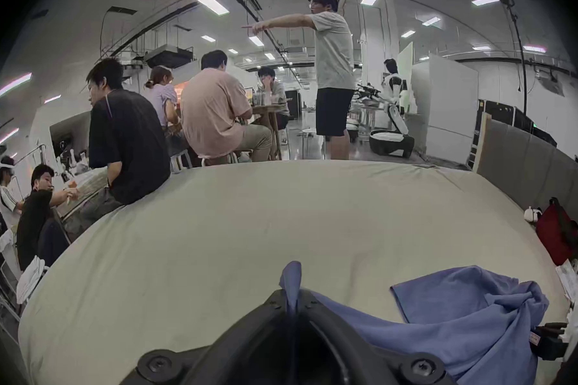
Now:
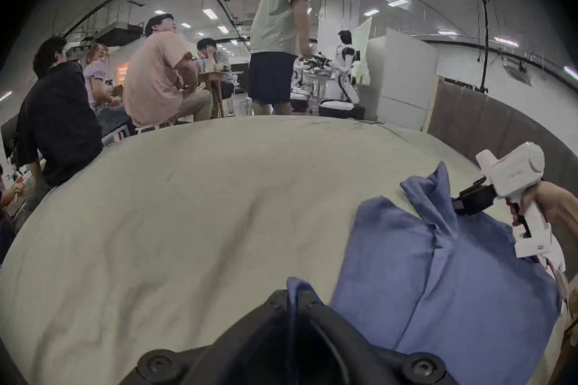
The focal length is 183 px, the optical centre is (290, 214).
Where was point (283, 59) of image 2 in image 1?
[340, 98]
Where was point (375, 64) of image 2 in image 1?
[421, 91]
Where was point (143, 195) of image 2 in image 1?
[245, 248]
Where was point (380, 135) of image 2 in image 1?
[437, 182]
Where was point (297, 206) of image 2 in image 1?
[383, 272]
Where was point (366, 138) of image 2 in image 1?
[426, 191]
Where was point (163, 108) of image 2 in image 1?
[228, 141]
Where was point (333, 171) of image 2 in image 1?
[405, 236]
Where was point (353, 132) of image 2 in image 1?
[414, 184]
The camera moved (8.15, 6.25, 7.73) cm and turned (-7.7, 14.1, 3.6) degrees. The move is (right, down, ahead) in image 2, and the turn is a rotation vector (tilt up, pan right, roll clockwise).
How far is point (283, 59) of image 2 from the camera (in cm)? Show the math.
In image 1: (340, 98)
Lens distortion: too large to triangulate
Estimated depth ≈ 92.2 cm
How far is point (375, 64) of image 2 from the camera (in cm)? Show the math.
In image 1: (421, 91)
Lens distortion: too large to triangulate
Estimated depth ≈ 217.2 cm
